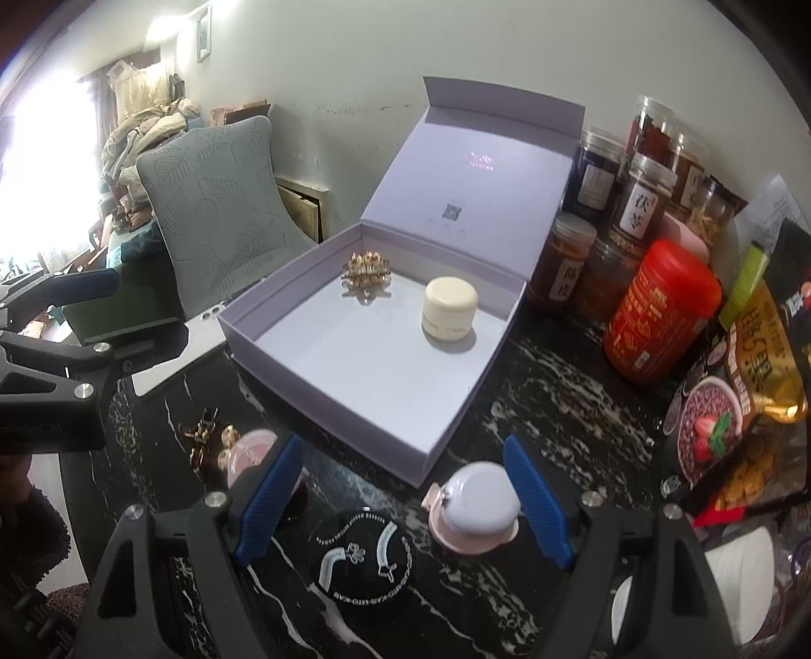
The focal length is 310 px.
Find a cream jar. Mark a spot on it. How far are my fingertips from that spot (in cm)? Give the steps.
Where the fingertips would meet: at (405, 437), depth ≈ 12.9 cm
Cream jar: at (450, 309), depth ≈ 28.8 cm
Forward = object depth − fingertip depth = 28.8 − 12.9 = 15.9 cm
Right of the fingertips ≈ 4.3 cm
Down from the fingertips ≈ -7.5 cm
Straight-line distance = √(forward² + right² + down²) = √(15.9² + 4.3² + (-7.5)²) = 18.1 cm
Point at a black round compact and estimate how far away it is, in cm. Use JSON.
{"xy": [363, 563], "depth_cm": 15.5}
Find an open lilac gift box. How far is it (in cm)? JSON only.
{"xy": [456, 416], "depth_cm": 21.2}
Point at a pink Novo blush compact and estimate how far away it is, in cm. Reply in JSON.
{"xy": [251, 451], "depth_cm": 19.8}
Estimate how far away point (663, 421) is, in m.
0.26
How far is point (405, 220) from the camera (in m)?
0.36
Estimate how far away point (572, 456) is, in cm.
24.0
